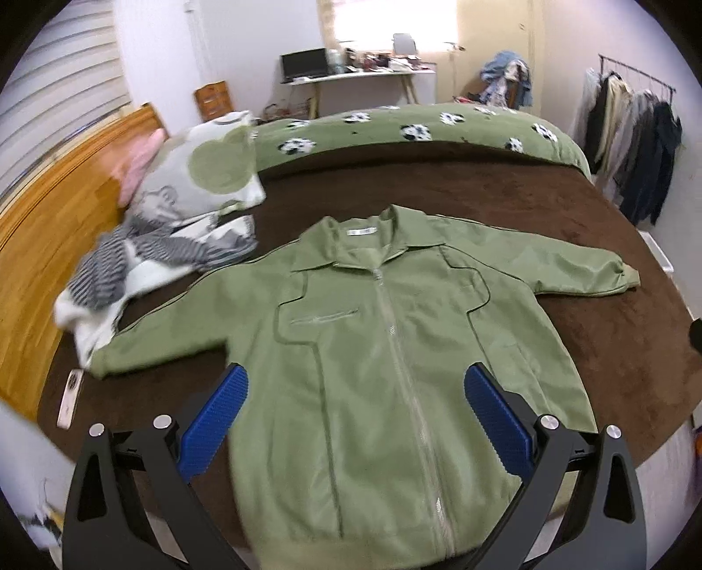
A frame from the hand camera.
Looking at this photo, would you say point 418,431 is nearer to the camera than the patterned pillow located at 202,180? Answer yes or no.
Yes.
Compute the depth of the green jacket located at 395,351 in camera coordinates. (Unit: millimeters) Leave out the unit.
392
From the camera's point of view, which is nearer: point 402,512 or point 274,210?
point 402,512
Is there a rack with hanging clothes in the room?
Yes, there is.
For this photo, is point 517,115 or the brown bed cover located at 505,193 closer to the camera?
brown bed cover located at 505,193
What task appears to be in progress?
Folding or arranging a garment
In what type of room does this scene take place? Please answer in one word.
Bedroom
